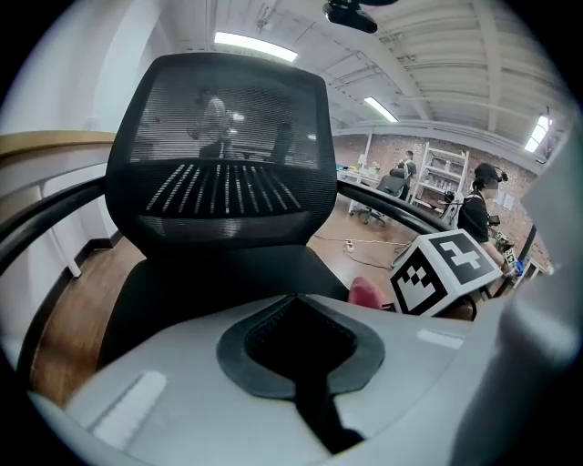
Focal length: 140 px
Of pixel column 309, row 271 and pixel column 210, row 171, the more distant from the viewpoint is pixel column 309, row 271.
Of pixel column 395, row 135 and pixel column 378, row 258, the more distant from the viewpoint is pixel column 395, row 135.
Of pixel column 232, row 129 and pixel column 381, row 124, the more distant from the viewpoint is pixel column 381, row 124.
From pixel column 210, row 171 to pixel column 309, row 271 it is 308 mm.
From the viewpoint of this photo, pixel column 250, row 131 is 242 mm away.
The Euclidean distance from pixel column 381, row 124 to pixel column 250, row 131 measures 5360 mm.
